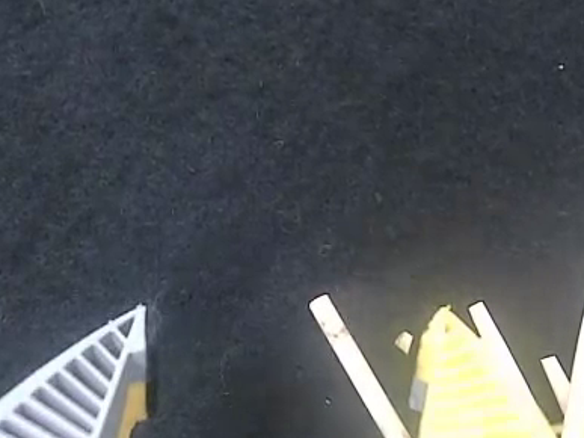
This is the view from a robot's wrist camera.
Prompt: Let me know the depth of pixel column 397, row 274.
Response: about 7.5in

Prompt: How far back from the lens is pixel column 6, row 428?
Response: about 3.7in

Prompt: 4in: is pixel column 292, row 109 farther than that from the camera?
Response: yes

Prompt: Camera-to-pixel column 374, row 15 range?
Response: about 8.7in

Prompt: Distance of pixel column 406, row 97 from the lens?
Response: about 8.4in

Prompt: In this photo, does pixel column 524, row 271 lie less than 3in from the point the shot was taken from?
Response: no

